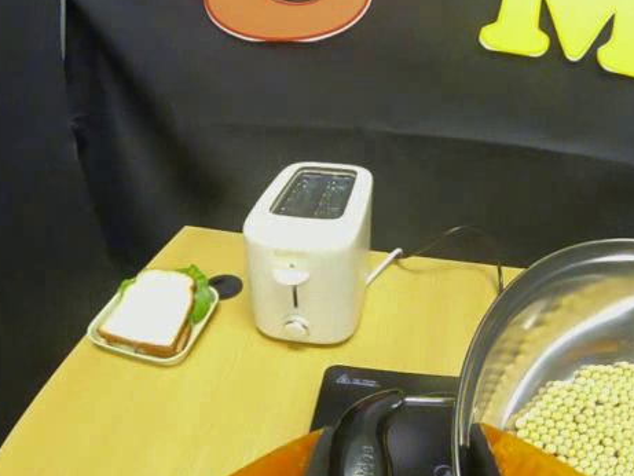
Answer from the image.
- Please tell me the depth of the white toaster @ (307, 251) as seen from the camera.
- about 418 millimeters
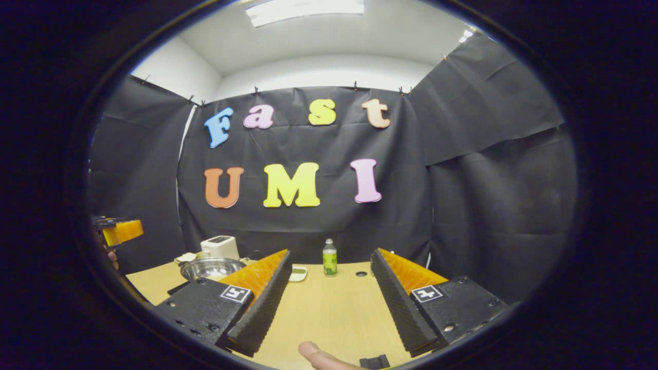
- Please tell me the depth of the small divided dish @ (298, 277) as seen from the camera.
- about 637 millimeters
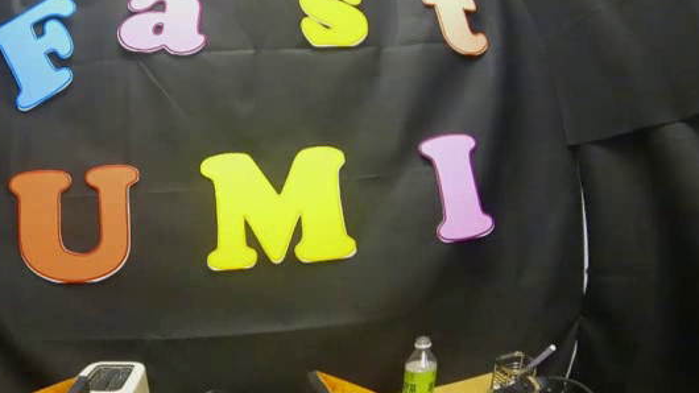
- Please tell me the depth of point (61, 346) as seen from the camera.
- about 713 millimeters
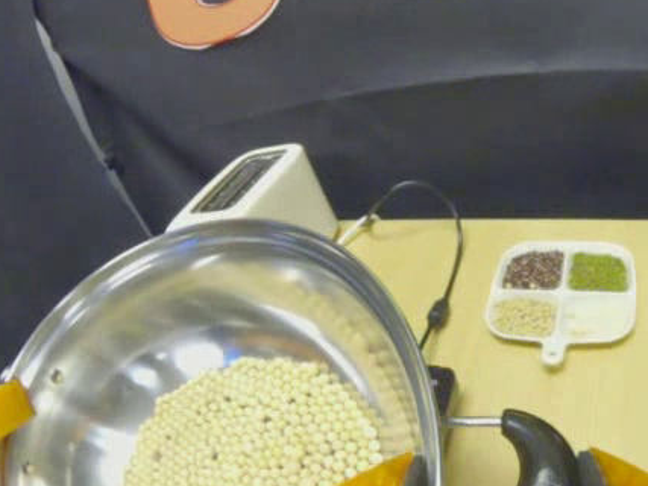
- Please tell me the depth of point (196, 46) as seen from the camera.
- about 740 millimeters
